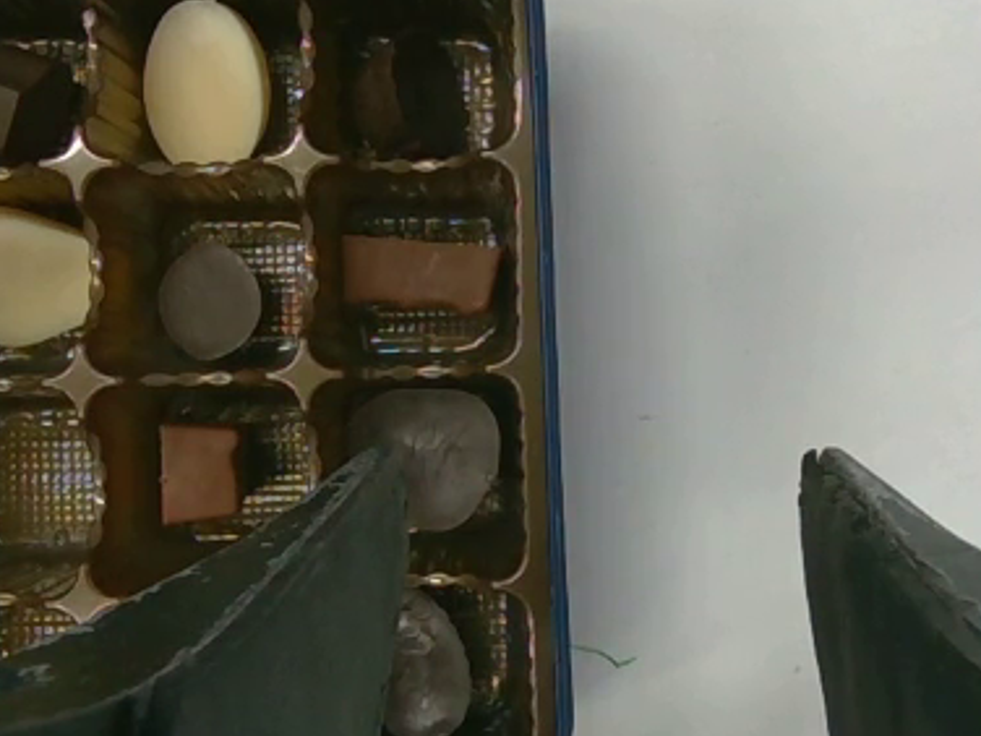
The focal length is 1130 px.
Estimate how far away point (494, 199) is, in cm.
25.3
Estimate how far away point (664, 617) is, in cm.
27.6
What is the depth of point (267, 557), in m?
0.103
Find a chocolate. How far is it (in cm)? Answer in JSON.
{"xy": [207, 293], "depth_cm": 24.7}
